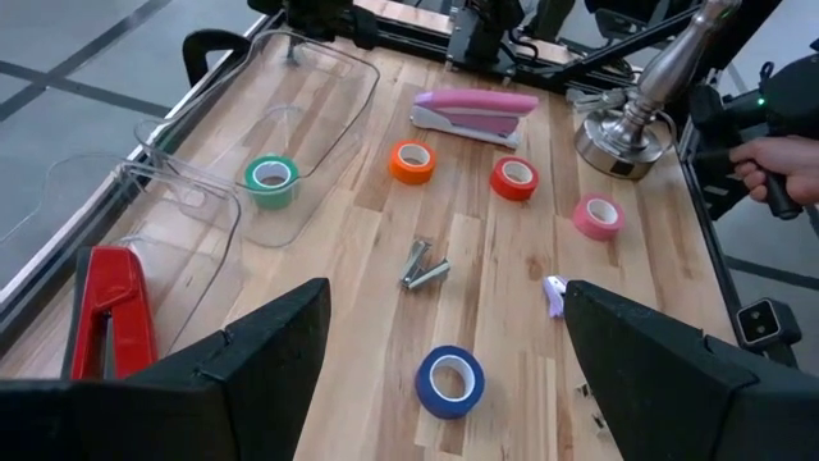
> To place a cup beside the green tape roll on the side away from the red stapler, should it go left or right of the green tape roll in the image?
right
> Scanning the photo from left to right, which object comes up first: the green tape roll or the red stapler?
the red stapler
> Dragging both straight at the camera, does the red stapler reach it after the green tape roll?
no
